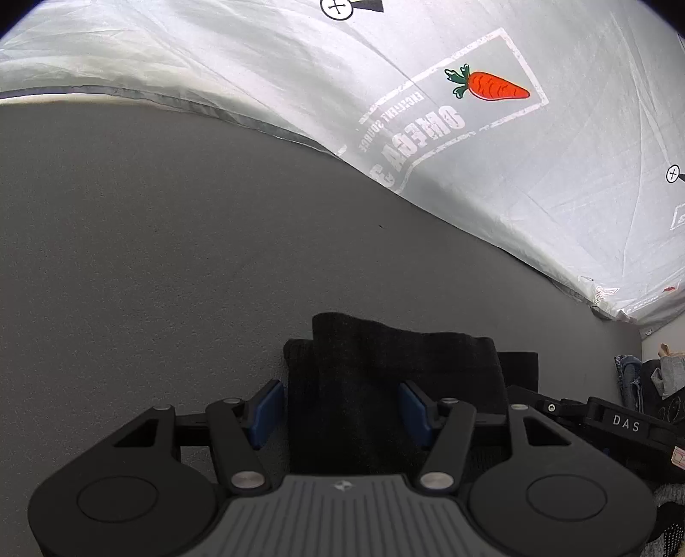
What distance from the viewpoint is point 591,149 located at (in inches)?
8.85

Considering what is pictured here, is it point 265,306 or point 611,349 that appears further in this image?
point 611,349

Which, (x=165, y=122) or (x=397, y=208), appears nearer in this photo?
(x=165, y=122)

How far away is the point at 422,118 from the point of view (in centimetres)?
25.3

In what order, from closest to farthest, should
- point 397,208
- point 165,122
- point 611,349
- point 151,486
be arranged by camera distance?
point 151,486 → point 165,122 → point 397,208 → point 611,349

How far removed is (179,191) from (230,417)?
0.175 m

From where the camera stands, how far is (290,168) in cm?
26.4

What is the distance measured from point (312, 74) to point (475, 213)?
0.813 ft

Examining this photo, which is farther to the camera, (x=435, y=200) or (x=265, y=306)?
(x=435, y=200)

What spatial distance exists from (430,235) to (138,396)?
11.64 inches

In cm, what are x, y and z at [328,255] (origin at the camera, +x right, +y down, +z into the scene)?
(-0.9, -3.6, 22.9)

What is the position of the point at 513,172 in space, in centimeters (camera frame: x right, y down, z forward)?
(18.7, -14.3, 28.6)

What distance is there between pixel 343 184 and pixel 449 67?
151 millimetres

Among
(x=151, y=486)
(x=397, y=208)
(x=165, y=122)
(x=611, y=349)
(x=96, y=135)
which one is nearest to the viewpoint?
(x=151, y=486)

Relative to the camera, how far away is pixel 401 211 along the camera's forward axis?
0.316 meters

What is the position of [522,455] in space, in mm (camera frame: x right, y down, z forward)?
(44, 36, 61)

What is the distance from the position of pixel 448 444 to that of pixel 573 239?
0.444m

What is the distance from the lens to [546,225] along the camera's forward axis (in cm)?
34.9

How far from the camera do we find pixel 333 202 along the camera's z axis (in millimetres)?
266

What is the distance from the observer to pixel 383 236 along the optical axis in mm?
276

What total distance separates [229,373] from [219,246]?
8.2 centimetres

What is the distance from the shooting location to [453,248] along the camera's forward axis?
1.089ft

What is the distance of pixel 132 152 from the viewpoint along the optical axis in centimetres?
18.7
